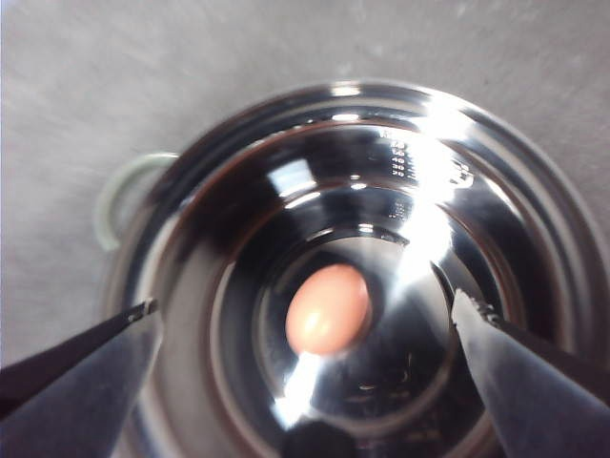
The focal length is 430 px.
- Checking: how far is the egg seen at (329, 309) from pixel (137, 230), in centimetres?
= 11.6
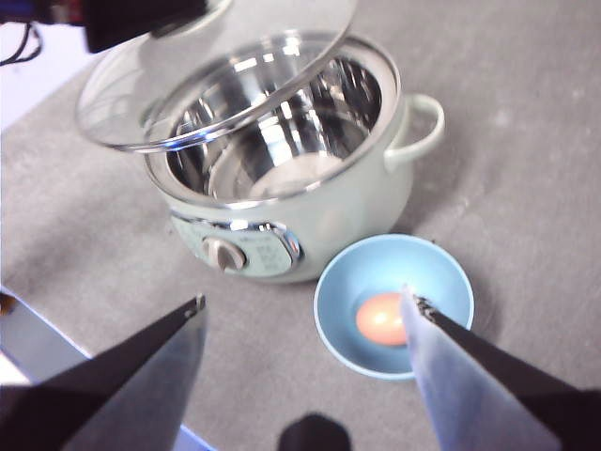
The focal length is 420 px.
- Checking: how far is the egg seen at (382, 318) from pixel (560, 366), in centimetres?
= 13.5
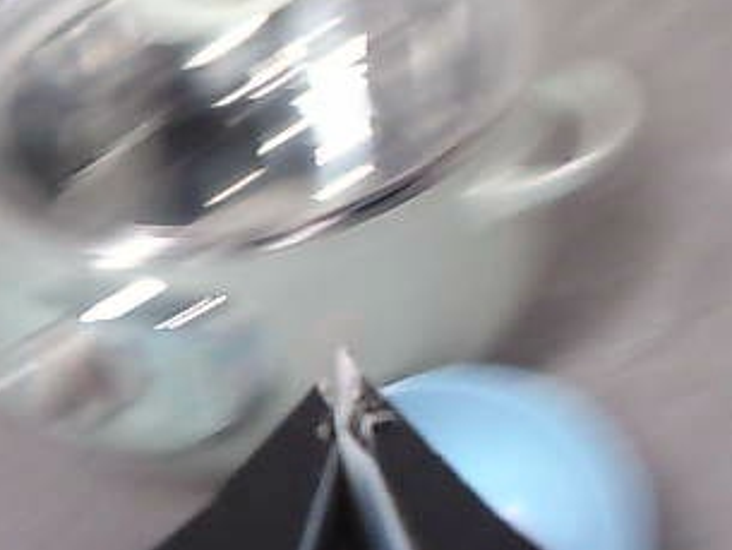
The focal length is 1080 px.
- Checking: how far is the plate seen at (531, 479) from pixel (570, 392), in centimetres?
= 6.7
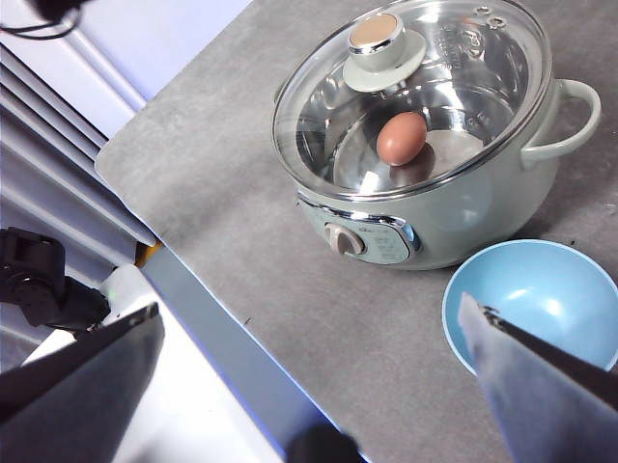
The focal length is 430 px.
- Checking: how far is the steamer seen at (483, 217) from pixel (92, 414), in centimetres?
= 31.2
